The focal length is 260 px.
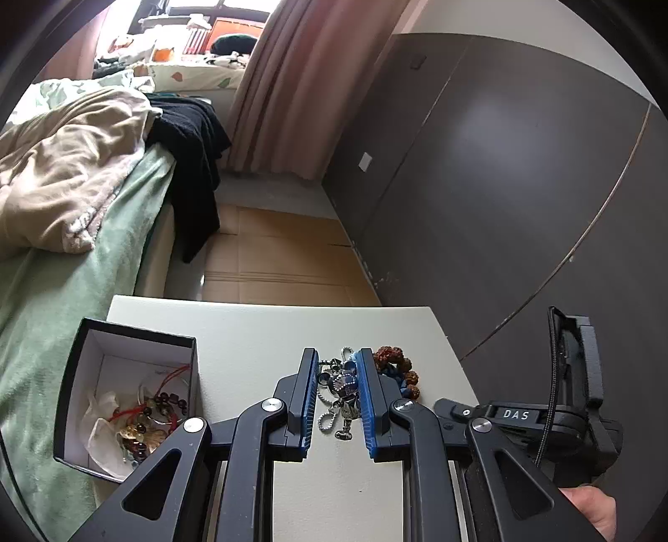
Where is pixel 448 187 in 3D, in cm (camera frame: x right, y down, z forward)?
(37.8, -28.3, 77.1)

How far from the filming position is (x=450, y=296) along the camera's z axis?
0.74 metres

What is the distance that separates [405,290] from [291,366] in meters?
0.75

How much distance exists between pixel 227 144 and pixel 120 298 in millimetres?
974

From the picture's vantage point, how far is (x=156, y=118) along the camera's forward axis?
1.451ft

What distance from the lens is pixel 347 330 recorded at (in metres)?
0.30

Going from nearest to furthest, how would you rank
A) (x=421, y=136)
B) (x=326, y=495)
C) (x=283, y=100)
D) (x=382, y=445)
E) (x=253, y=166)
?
1. (x=382, y=445)
2. (x=326, y=495)
3. (x=421, y=136)
4. (x=283, y=100)
5. (x=253, y=166)

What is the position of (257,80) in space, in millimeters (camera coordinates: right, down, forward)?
(-390, -992, 1015)

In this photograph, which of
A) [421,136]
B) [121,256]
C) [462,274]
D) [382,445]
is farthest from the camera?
[421,136]

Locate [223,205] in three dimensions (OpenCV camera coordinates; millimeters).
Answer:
(-536, -328, 1150)

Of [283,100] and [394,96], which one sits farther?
[283,100]

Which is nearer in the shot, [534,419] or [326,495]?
[534,419]

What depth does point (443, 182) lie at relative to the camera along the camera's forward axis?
79.0 centimetres

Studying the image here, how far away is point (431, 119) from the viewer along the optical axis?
2.730 ft

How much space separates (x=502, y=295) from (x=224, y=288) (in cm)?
85.3

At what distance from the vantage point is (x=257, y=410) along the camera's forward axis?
7.2 centimetres

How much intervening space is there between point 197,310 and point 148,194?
0.31 m

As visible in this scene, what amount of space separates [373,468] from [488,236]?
663 millimetres

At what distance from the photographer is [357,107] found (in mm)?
1294

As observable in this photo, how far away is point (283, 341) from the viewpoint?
10.13 inches

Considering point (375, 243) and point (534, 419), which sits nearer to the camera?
point (534, 419)

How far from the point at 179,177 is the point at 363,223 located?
0.85 metres

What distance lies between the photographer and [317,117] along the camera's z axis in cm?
128.2
